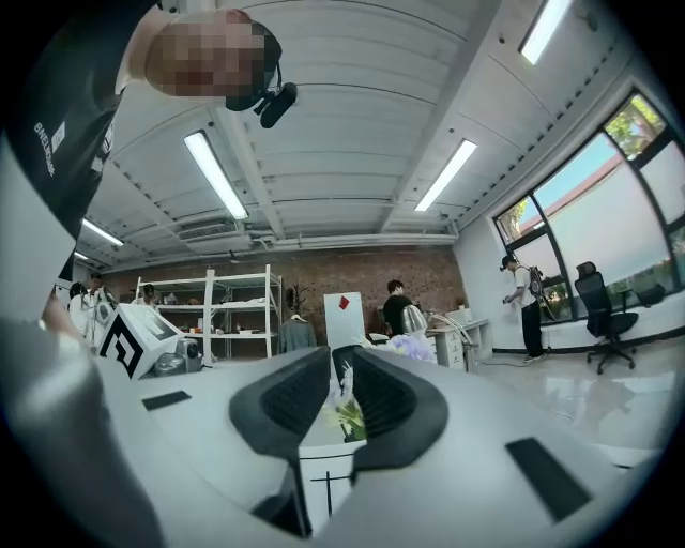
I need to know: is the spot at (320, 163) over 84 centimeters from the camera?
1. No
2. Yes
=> 2
